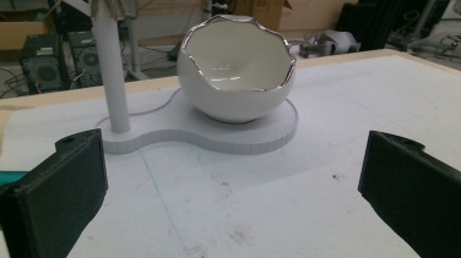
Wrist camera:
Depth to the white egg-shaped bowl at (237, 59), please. ~356 millimetres
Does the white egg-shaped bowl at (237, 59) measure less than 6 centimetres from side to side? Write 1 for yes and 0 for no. 0
